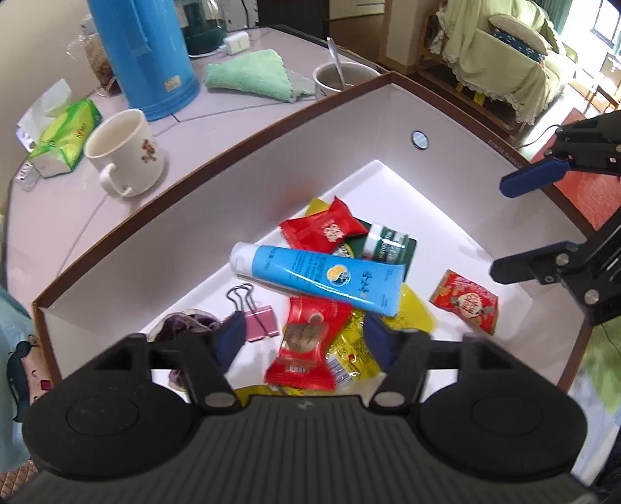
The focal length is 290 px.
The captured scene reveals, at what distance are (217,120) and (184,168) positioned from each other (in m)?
0.10

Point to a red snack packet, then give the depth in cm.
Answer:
[307,361], 18.9 cm

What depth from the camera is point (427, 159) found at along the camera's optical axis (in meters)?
0.26

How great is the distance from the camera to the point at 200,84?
0.43 metres

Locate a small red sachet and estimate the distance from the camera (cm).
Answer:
(466, 302), 21.9 cm

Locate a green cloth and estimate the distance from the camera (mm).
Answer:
(252, 76), 384 mm

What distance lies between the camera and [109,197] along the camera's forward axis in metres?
0.32

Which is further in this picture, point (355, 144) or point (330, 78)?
point (330, 78)

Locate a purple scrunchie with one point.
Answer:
[183,326]

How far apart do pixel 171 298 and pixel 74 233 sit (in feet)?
0.68

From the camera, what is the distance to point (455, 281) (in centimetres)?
23.9

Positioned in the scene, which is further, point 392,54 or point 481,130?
point 392,54

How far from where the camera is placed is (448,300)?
23.0 centimetres

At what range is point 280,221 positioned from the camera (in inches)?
10.65

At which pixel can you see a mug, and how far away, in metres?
[124, 151], 0.250 metres

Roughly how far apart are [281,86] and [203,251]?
0.29m

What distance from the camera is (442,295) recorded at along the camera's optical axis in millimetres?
235

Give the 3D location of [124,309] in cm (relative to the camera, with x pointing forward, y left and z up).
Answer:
(19.4, 14.3, -4.9)

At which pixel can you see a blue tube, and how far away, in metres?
(322,277), 0.220 metres

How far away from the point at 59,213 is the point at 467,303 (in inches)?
20.64

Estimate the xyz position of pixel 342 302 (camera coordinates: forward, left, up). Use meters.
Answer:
(0.213, -0.028, -0.042)

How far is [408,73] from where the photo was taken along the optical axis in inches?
69.80

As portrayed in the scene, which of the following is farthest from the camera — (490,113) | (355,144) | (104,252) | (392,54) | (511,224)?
(392,54)
